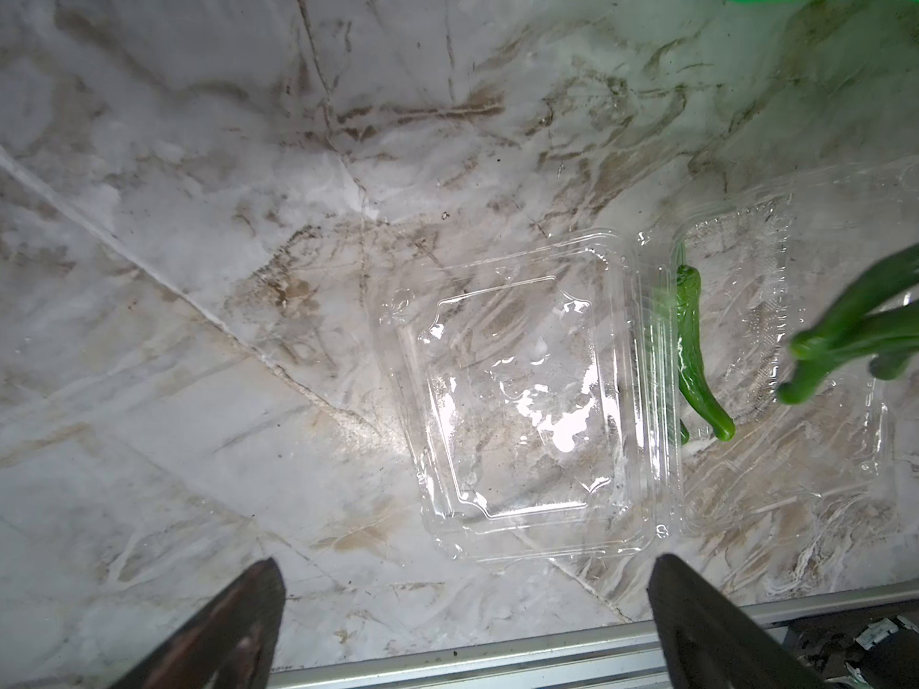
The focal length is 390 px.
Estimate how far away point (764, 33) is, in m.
0.199
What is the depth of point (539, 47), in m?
0.183
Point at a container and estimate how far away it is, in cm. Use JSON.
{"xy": [526, 352], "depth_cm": 22.6}
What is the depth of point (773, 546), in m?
0.312
